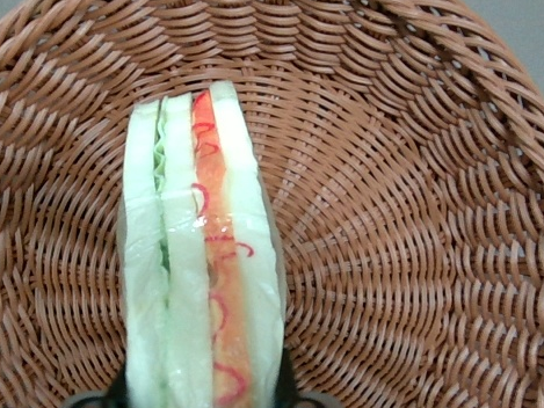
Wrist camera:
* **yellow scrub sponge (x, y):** no yellow scrub sponge visible
* **sandwich (x, y):** (202, 291)
* **deeper object, point (300, 186) vs point (193, 15):** point (300, 186)
* **line length point (456, 301) to the basket seen at (428, 174):** 66 millimetres
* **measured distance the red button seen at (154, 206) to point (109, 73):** not in the image
